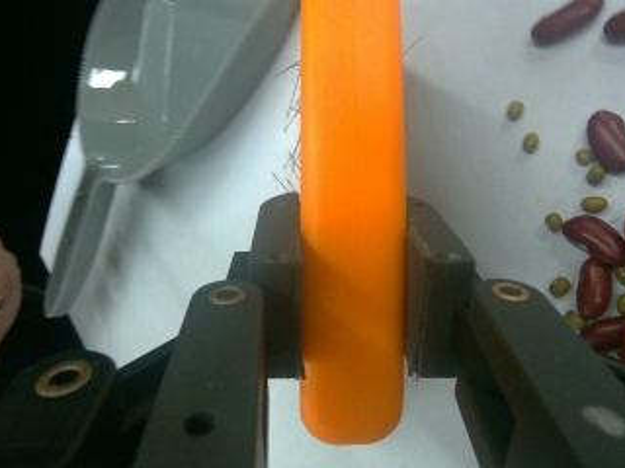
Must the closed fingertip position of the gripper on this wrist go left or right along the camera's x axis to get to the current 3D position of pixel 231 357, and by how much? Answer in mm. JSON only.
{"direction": "left", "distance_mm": 20}

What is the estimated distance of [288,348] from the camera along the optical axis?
7.9 cm

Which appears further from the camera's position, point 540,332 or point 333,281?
point 333,281

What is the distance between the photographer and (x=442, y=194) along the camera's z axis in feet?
0.455

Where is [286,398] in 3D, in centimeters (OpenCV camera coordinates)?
(-1.1, 6.9, 17.7)

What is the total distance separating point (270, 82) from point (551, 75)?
123mm

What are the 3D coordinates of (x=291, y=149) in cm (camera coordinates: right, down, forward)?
(-0.9, -3.8, 18.9)

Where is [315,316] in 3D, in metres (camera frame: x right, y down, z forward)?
(0.001, 0.017, 0.085)

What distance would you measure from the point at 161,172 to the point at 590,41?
0.230m

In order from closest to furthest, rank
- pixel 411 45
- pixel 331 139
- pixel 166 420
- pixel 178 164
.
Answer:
pixel 166 420 → pixel 331 139 → pixel 411 45 → pixel 178 164

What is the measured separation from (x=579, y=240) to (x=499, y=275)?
0.91 inches

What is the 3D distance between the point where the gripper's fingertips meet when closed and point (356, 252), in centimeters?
3.0

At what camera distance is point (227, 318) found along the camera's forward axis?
6.7cm

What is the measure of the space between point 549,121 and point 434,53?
48mm

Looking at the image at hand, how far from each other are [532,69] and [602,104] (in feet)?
0.074

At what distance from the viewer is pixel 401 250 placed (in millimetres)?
87

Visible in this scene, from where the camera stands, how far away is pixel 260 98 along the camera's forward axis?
206 millimetres

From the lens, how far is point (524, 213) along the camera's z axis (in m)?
0.121

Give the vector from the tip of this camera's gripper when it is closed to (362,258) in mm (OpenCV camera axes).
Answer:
(1, -2, -30)

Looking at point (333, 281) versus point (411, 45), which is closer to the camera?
point (333, 281)

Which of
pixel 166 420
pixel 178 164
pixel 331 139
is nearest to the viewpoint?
pixel 166 420

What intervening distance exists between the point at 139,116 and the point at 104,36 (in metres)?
0.067

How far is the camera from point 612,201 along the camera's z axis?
4.22 inches

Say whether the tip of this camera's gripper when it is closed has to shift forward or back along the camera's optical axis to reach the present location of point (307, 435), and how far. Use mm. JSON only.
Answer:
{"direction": "forward", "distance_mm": 55}

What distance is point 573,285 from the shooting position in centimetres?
11.1

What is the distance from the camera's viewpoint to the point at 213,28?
236mm

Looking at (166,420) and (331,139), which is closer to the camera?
(166,420)
